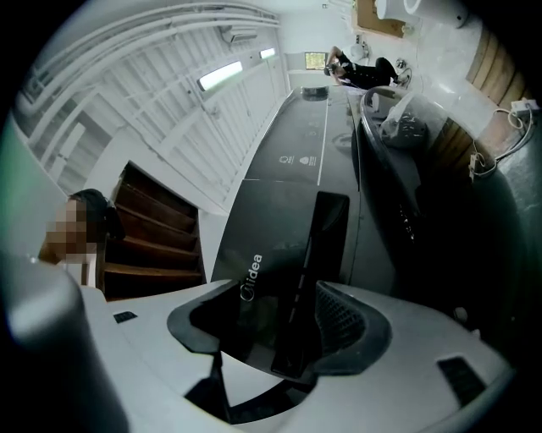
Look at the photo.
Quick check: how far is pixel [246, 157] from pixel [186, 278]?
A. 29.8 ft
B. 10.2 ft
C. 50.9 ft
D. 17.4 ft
B.
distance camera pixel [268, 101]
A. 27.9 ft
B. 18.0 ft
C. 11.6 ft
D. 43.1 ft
C.
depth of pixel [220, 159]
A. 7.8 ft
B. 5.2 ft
A.
